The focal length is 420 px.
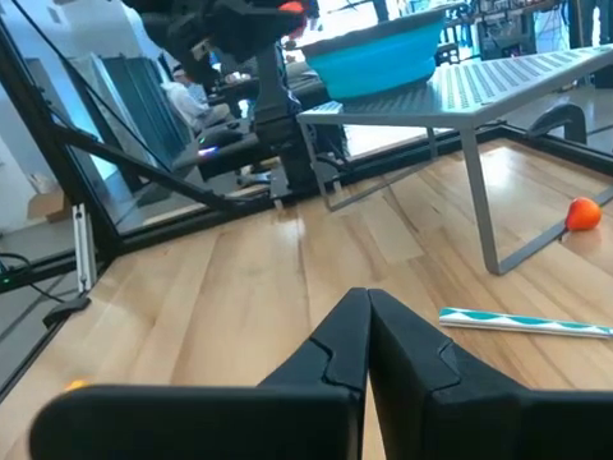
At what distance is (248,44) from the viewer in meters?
0.412

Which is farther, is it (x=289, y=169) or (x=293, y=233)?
(x=289, y=169)

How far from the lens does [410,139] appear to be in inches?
29.88

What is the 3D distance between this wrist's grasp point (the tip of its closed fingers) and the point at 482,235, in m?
0.296

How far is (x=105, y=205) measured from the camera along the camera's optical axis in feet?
2.492

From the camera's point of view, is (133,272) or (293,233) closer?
(293,233)

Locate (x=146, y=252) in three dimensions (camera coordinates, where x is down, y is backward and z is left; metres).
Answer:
(0.039, -0.738, 0.277)

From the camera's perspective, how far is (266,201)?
74.5 centimetres

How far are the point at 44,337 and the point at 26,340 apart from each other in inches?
1.56

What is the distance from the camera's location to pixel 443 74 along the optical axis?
519 mm

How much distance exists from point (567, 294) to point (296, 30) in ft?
1.116

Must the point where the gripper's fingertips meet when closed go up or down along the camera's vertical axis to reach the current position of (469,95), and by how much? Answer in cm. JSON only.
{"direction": "up", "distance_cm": 14.5}

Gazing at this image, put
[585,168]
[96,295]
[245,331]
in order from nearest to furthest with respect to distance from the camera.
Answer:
[245,331] < [585,168] < [96,295]

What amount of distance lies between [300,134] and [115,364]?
442mm

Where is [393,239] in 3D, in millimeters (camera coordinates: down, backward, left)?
(12, -503, -108)

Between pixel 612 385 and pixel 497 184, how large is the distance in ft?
1.164

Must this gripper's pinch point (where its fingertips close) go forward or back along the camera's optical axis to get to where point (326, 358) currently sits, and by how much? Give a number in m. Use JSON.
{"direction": "back", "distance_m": 0.041}

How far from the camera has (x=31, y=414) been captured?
1.351 ft

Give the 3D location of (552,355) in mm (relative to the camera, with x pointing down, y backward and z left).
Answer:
(88, -276, -172)

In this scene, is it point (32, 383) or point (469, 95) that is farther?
point (32, 383)

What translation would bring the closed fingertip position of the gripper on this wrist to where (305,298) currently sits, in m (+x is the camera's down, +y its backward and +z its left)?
(0.054, -0.336, 0.018)

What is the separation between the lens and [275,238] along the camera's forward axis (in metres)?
0.621

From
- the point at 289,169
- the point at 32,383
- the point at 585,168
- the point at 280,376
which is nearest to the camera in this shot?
the point at 280,376

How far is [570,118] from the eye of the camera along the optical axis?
620 mm

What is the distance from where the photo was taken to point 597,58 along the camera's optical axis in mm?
369

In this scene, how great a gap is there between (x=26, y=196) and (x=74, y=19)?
2.149 metres

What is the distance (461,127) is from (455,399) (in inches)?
12.32
